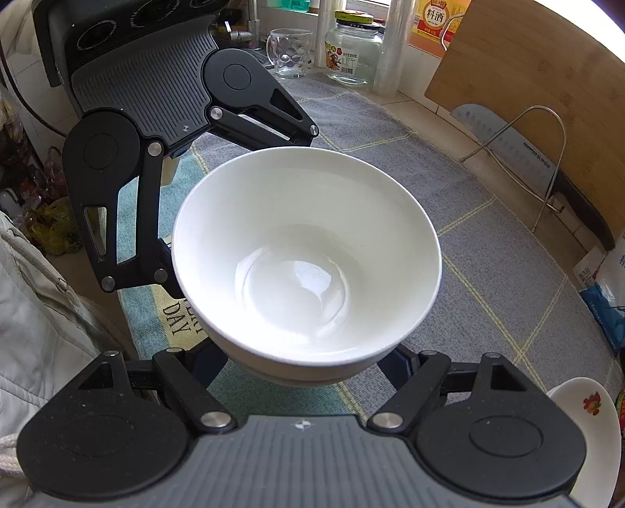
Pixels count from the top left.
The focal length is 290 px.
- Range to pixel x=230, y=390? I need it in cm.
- roughly 18.6 cm
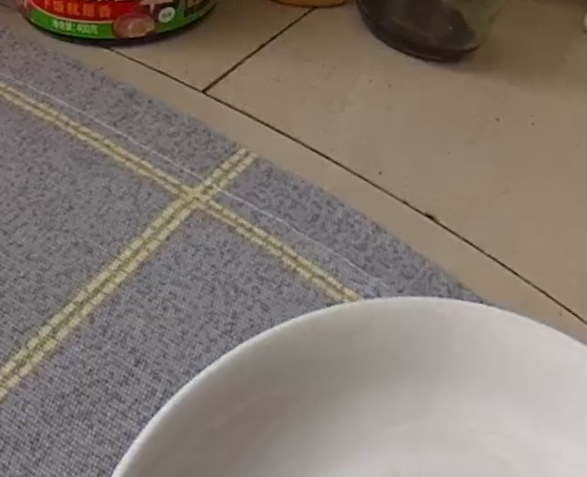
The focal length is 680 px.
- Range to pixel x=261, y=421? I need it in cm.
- roughly 15.3 cm
